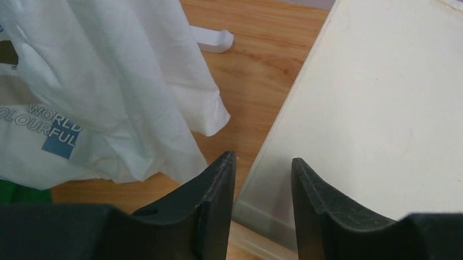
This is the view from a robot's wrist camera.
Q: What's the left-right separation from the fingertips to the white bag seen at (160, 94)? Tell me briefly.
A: Estimate: 46 millimeters to the left.
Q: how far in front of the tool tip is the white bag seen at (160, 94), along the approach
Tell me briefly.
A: Estimated 11 millimeters.
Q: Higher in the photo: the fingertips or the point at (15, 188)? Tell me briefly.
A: The fingertips are higher in the photo.
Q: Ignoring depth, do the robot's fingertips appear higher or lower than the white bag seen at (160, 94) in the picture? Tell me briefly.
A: The robot's fingertips are lower in the picture.
